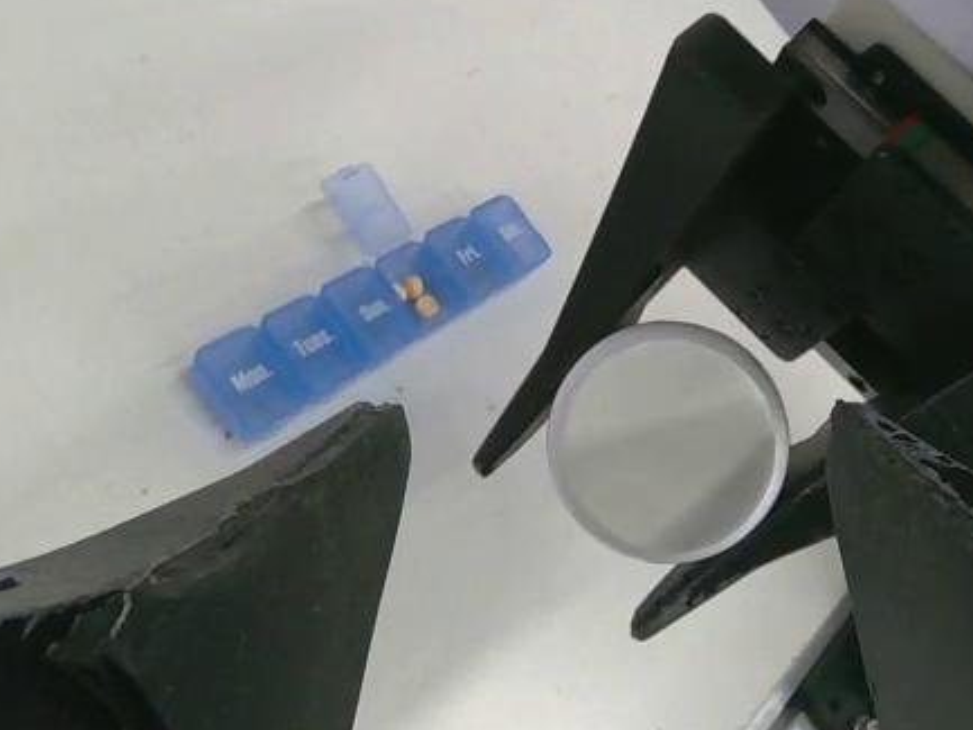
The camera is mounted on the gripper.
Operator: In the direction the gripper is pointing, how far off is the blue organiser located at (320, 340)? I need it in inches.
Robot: 5 inches.
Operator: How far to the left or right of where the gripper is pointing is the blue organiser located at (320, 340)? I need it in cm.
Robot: Left 12 centimeters.
